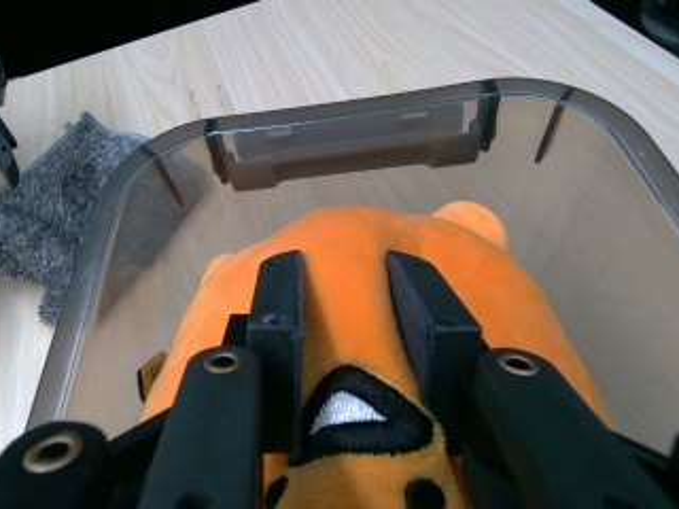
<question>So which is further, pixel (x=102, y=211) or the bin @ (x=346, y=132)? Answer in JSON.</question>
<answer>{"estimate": "bin @ (x=346, y=132)"}</answer>
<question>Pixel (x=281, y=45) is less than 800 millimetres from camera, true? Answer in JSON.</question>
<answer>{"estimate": true}</answer>
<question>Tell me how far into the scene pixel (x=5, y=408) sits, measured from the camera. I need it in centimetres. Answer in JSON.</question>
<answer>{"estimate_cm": 23.5}</answer>
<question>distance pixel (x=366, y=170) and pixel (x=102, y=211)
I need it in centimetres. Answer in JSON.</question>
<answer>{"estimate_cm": 9.1}</answer>
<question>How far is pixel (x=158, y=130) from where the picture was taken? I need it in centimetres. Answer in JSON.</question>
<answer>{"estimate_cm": 35.5}</answer>
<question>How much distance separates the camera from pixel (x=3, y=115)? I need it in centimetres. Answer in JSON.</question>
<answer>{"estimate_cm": 38.5}</answer>
